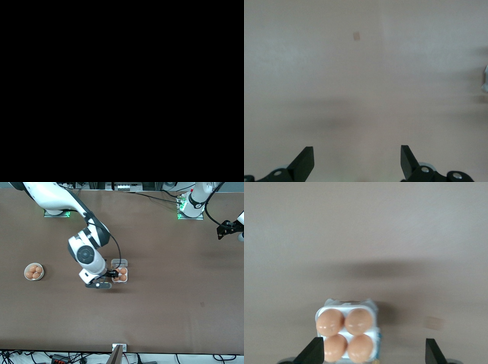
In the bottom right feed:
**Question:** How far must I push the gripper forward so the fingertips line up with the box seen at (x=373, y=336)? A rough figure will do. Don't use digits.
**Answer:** Eleven centimetres.

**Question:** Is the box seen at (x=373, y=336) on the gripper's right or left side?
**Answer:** Left.

